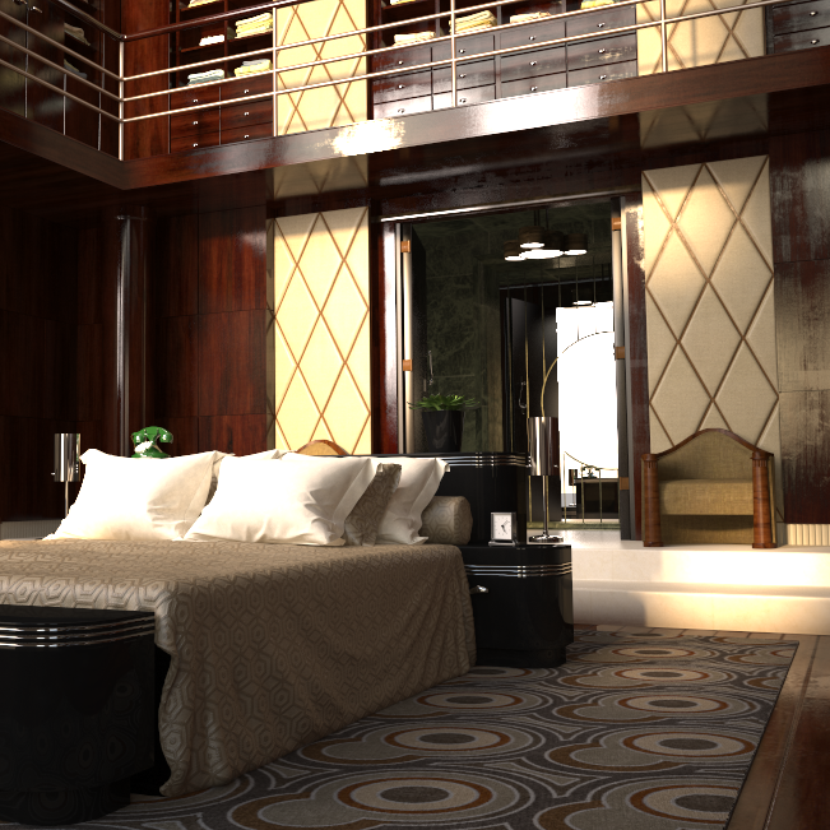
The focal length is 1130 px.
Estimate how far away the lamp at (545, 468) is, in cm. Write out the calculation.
Edges: (543, 416), (546, 543)
Actual size ~ 39.7 cm
Size in pixels = sqrt((546 - 543)**2 + (543 - 416)**2) = 127 px
Depth = focal length * actual size / size in pixels = 1130 * 39.7 / 127 = 353.2 cm
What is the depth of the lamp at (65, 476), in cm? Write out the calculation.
Edges: (67, 432), (67, 517)
Actual size ~ 32.2 cm
Size in pixels = 517 - 432 = 85 px
Depth = focal length * actual size / size in pixels = 1130 * 32.2 / 85 = 428.1 cm
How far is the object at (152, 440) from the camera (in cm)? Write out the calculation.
Edges: (132, 439), (173, 439)
Actual size ~ 16.0 cm
Size in pixels = 173 - 132 = 41 px
Depth = focal length * actual size / size in pixels = 1130 * 16.0 / 41 = 441.0 cm
